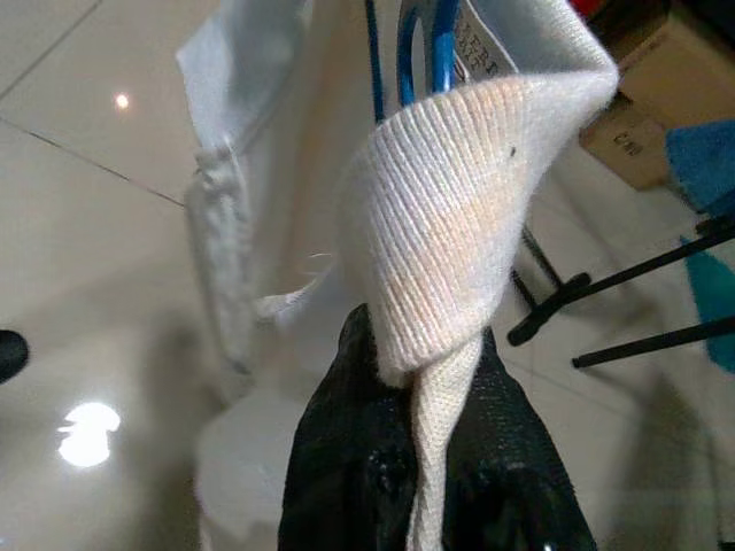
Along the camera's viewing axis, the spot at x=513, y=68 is 73 millimeters out.
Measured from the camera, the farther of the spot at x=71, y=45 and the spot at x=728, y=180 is the spot at x=71, y=45.
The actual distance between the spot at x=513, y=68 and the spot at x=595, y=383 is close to 1139 millimeters.
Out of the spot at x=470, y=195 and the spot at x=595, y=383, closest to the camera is the spot at x=470, y=195.
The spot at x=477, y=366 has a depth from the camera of 62 millimeters.
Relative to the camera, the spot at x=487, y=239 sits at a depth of 56 millimeters.
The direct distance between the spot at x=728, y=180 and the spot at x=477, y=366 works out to 751 millimeters.
